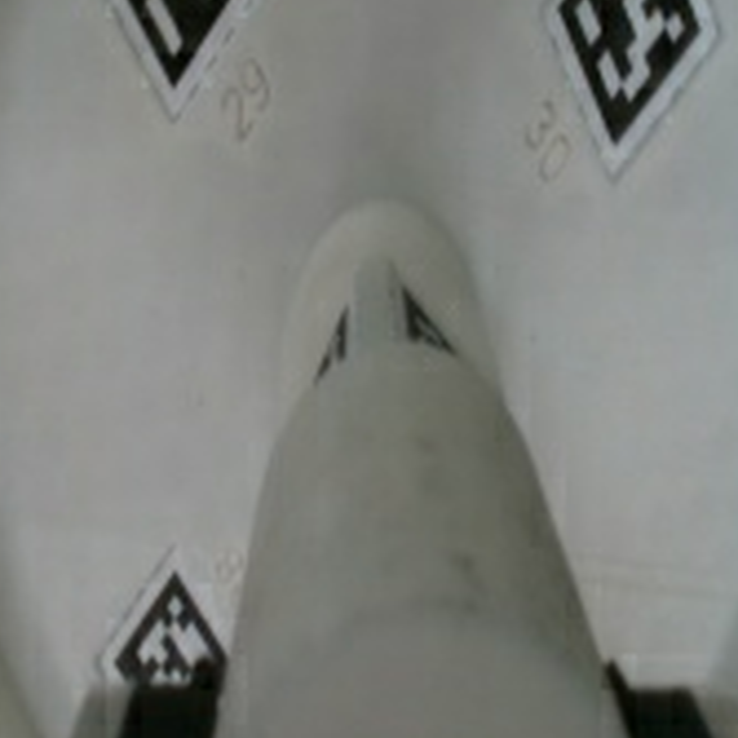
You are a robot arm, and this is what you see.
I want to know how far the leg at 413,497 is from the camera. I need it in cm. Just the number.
6.6
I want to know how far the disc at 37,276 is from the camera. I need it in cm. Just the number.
14.3
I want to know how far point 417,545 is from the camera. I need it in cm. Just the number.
6.1
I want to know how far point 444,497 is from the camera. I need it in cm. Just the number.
6.6
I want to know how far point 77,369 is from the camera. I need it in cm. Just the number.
14.7
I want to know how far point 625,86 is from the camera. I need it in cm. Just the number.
13.9
